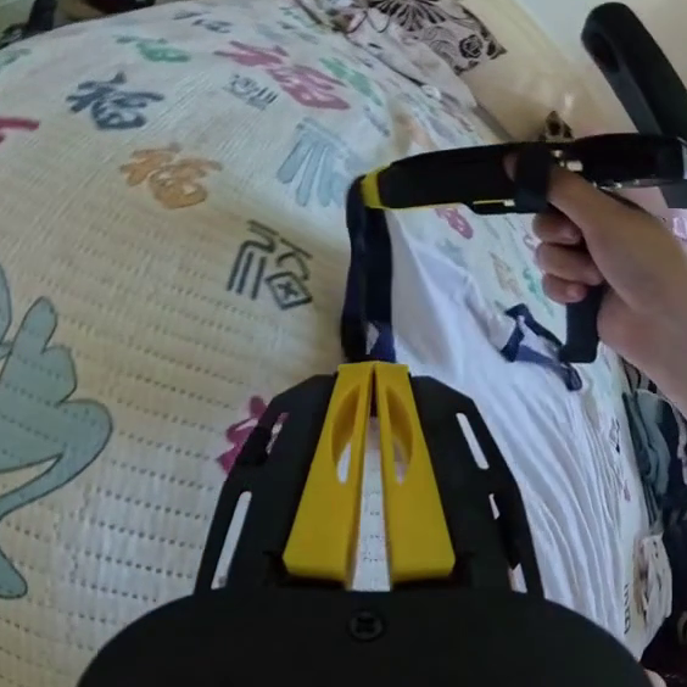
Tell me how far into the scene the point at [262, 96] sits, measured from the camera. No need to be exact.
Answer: 290 mm
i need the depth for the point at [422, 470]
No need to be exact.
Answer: 77 mm
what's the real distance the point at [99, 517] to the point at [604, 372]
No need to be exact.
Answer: 846 mm
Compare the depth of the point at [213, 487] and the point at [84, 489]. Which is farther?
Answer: The point at [213, 487]
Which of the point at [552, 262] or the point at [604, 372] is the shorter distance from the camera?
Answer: The point at [552, 262]
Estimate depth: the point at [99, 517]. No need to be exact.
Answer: 97 mm
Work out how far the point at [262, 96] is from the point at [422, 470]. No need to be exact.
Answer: 365 mm
